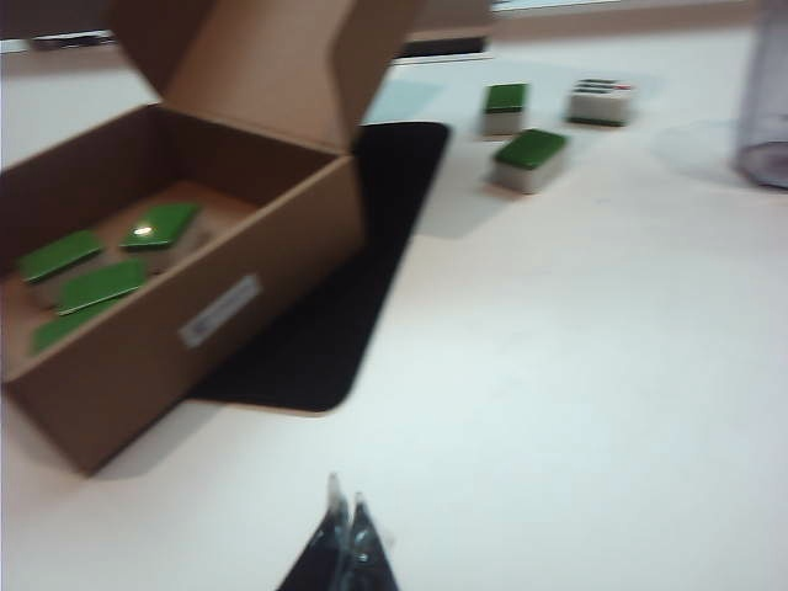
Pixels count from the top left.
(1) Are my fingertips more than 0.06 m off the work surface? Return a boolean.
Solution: True
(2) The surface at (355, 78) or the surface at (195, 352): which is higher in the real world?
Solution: surface at (355, 78)
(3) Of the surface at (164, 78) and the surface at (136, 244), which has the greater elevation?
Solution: surface at (164, 78)
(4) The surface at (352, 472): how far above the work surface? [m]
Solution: 0.000
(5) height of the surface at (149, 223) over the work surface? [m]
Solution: 0.027
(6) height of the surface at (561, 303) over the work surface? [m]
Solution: 0.000
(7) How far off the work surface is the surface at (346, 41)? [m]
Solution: 0.120
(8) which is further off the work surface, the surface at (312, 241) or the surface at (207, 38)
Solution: surface at (207, 38)
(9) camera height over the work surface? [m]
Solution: 0.199
